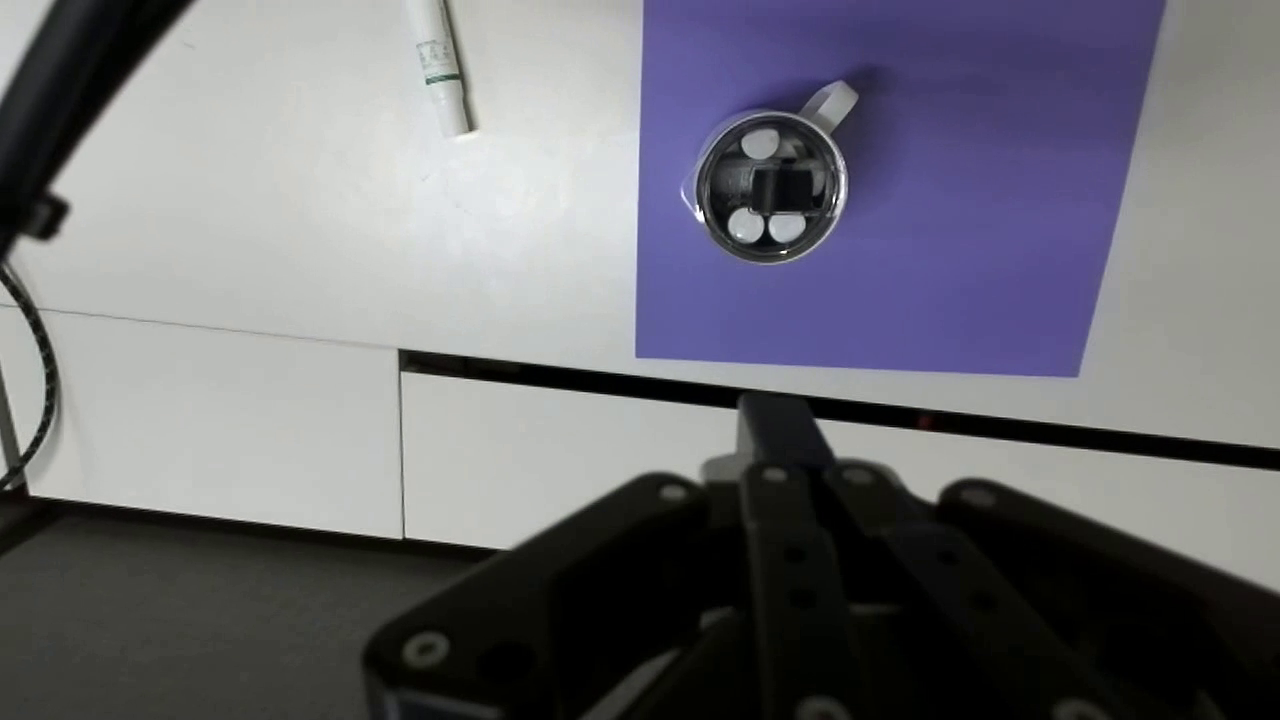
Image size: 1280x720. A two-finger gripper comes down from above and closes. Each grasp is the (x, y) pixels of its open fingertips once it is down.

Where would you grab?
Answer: [[695, 225], [793, 102]]

